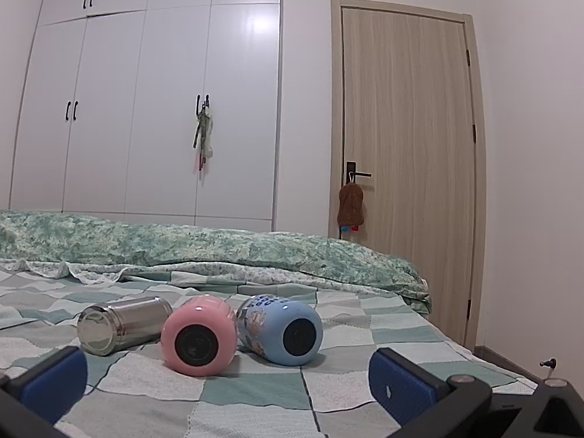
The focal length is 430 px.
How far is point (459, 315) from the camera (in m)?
2.236
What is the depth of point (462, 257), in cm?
224.0
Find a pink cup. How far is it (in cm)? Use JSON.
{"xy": [197, 336], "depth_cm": 44.7}
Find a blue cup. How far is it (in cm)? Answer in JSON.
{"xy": [281, 331], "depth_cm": 49.9}
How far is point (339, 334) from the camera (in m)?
0.622
